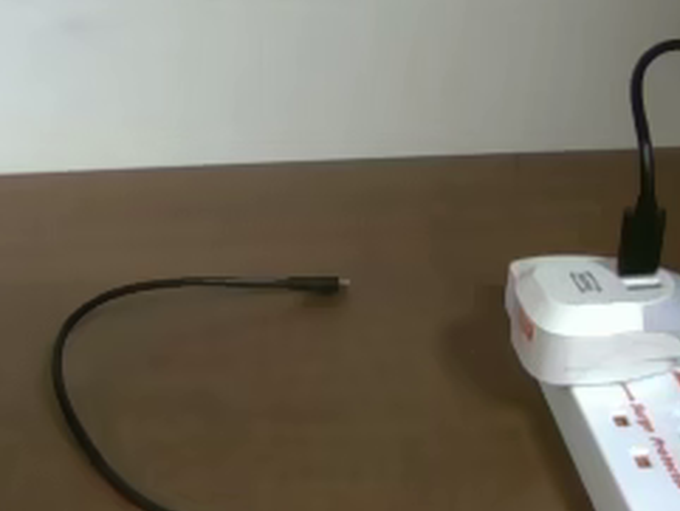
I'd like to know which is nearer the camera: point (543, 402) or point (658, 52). Between point (543, 402) and point (658, 52), the lens is nearest to point (543, 402).
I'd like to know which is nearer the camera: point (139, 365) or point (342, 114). Between point (139, 365) and point (342, 114), the lens is nearest to point (139, 365).
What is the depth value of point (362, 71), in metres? In this image, the depth of point (362, 71) is roughly 0.600 meters.
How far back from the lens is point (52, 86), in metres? Looking through the camera, point (52, 86) is about 0.581 meters away.
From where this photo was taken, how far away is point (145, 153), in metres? The photo places point (145, 153) at a depth of 0.611 meters.
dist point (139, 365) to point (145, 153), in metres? In the real scene, point (139, 365) and point (145, 153) are separated by 0.230 meters, point to point.
